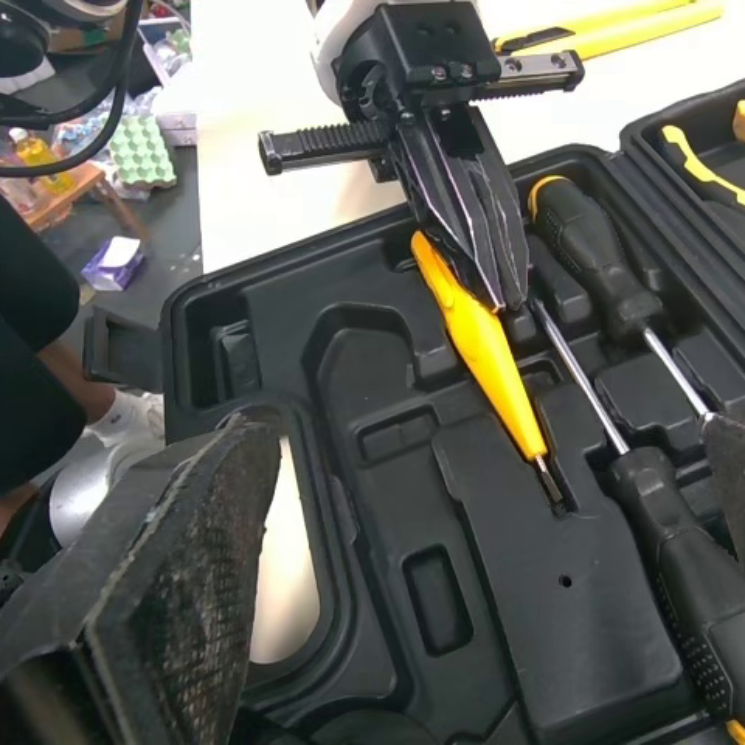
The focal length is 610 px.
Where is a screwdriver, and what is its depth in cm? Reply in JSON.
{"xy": [477, 334], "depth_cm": 20.6}
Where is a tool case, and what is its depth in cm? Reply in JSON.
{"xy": [488, 620], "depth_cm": 16.5}
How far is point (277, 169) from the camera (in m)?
0.215
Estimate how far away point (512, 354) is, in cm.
21.5
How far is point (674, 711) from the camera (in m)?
0.144
